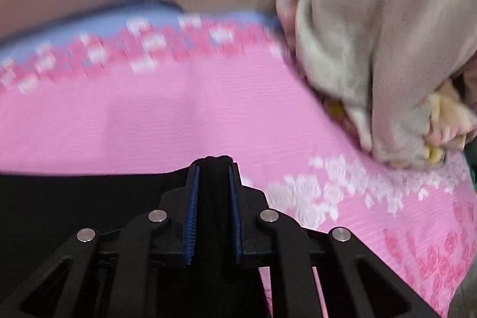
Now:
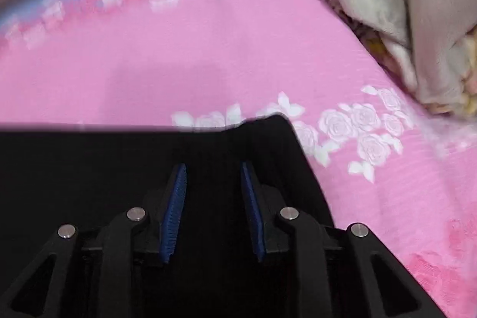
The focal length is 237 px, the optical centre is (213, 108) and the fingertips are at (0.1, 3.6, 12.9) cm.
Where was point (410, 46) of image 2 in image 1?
[370, 109]
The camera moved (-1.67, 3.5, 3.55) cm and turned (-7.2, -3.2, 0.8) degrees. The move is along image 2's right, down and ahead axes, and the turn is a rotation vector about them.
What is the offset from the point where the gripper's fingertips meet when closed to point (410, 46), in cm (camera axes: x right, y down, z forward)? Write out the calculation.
Match in image 1: (370, 109)
Lens distortion: too large to triangulate
Depth ≈ 16.8 cm
Right of the camera ≈ 19.5 cm
Down from the camera ≈ -6.1 cm
From the fingertips = (right, down, depth) - fingertips = (19.5, -6.1, 16.8) - (0.1, 3.6, 12.9) = (19.4, -9.7, 3.9) cm
Would the fingertips close on that exact spot? no
